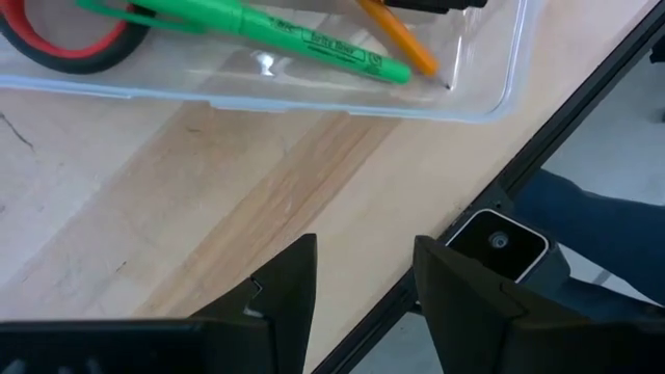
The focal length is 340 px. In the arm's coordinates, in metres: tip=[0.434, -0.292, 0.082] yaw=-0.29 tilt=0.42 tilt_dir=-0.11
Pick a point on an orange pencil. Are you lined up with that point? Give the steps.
Orange pencil: pixel (423, 60)
Where the gripper would land: (304, 197)
Offset right in the picture: about 0.055 m
Offset up in the picture: about 0.064 m
Picture right, in the arm's axes = (cos(yaw), sin(yaw)) = (cos(-0.29), sin(-0.29)) = (0.958, -0.286)
Picture up, in the arm's axes = (-sin(yaw), cos(yaw)) = (0.286, 0.958)
Move = offset right * picture right + offset up * picture up = 0.055 * (0.958, -0.286) + 0.064 * (0.286, 0.958) = (0.071, 0.046) m
Goal = tip + move = (0.434, -0.292) + (0.071, 0.046) = (0.505, -0.246) m
Distance to move = sqrt(0.071^2 + 0.046^2) = 0.085 m
Lined up (within 0.02 m)? 0.085 >= 0.02, so no
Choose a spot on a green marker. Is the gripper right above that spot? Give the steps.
Green marker: pixel (220, 15)
Where the gripper would land: (304, 197)
Offset right in the picture: about -0.034 m
Offset up in the picture: about 0.075 m
Picture right, in the arm's axes = (cos(yaw), sin(yaw)) = (cos(-0.29), sin(-0.29)) = (0.958, -0.286)
Picture up, in the arm's axes = (-sin(yaw), cos(yaw)) = (0.286, 0.958)
Move = offset right * picture right + offset up * picture up = -0.034 * (0.958, -0.286) + 0.075 * (0.286, 0.958) = (-0.011, 0.082) m
Goal = tip + move = (0.434, -0.292) + (-0.011, 0.082) = (0.423, -0.210) m
Distance to move = sqrt((-0.011)^2 + 0.082^2) = 0.083 m
Lined up (within 0.02 m)? 0.083 >= 0.02, so no
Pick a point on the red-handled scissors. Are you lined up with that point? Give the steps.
Red-handled scissors: pixel (88, 60)
Where the gripper would land: (304, 197)
Offset right in the picture: about -0.078 m
Offset up in the picture: about 0.061 m
Picture right, in the arm's axes = (cos(yaw), sin(yaw)) = (cos(-0.29), sin(-0.29)) = (0.958, -0.286)
Picture up, in the arm's axes = (-sin(yaw), cos(yaw)) = (0.286, 0.958)
Move = offset right * picture right + offset up * picture up = -0.078 * (0.958, -0.286) + 0.061 * (0.286, 0.958) = (-0.057, 0.081) m
Goal = tip + move = (0.434, -0.292) + (-0.057, 0.081) = (0.377, -0.211) m
Distance to move = sqrt((-0.057)^2 + 0.081^2) = 0.099 m
Lined up (within 0.02 m)? 0.099 >= 0.02, so no
